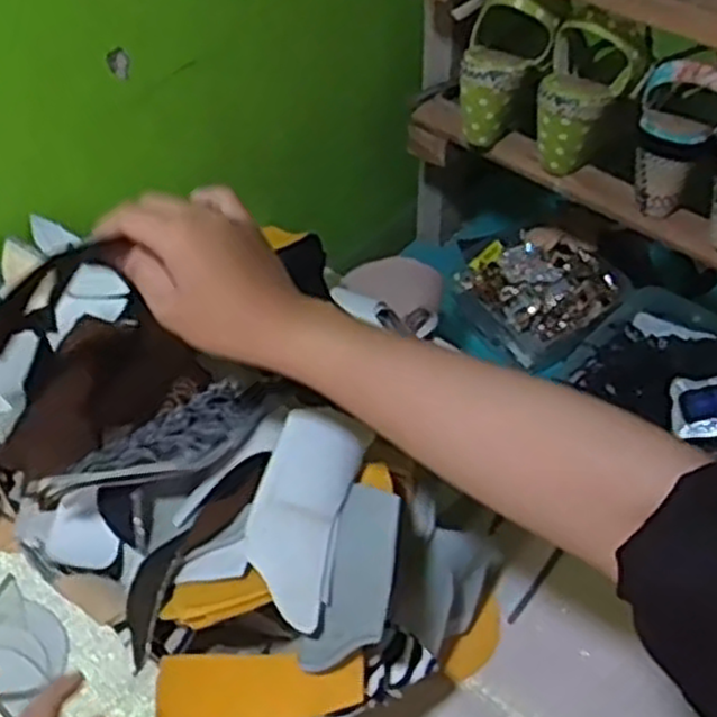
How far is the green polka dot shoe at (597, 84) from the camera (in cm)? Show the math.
Edge pixels: (616, 24), (543, 169)
True size parallel to the image plane ≈ 14.8 cm
Apparent size = sqrt((616 - 543)^2 + (169 - 24)^2) = 162 px
Focal length ≈ 880 px
Depth = focal length * true size / apparent size = 880 * 14.8 / 162 = 80.4 cm
